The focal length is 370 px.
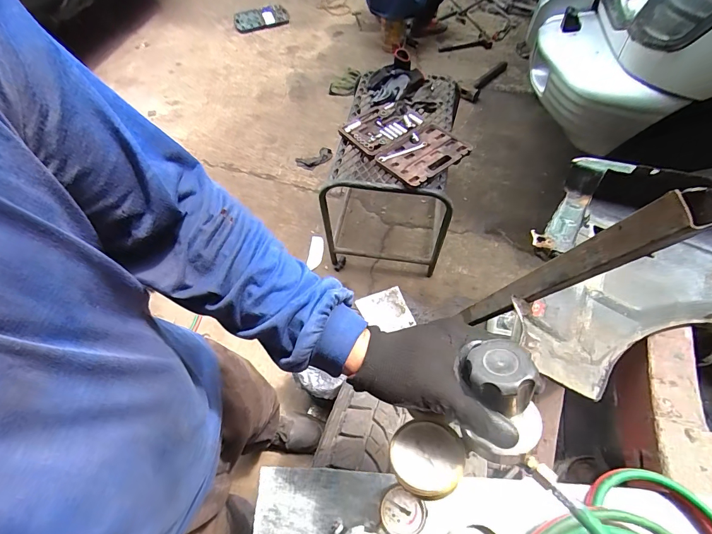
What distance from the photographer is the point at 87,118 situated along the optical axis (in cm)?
25.9

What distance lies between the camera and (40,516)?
20.6cm

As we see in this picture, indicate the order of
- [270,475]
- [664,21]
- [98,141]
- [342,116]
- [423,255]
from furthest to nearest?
[342,116] > [423,255] > [664,21] > [270,475] > [98,141]

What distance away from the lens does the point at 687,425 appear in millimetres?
619

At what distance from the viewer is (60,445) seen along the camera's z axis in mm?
222

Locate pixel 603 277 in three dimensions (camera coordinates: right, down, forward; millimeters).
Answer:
(497, 21, 747)

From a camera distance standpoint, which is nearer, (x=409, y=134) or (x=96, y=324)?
(x=96, y=324)

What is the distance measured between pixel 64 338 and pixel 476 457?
591mm

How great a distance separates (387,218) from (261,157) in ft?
2.720

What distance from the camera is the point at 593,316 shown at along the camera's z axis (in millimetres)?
702

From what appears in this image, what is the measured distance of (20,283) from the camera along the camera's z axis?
0.197 metres

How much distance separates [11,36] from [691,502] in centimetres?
85.3

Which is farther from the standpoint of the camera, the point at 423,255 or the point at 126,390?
the point at 423,255

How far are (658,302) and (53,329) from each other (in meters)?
0.938

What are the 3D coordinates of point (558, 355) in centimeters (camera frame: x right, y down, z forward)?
(34.3, 14.9, 62.9)

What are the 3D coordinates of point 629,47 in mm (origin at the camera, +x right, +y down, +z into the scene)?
(805, -647, 1093)

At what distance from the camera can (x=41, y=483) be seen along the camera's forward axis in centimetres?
20.9

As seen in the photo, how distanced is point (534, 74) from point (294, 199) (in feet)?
3.828

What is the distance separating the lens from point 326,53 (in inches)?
97.32

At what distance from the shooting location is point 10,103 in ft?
0.694

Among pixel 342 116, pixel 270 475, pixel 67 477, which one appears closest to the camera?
pixel 67 477

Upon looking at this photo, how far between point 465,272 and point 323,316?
1400mm
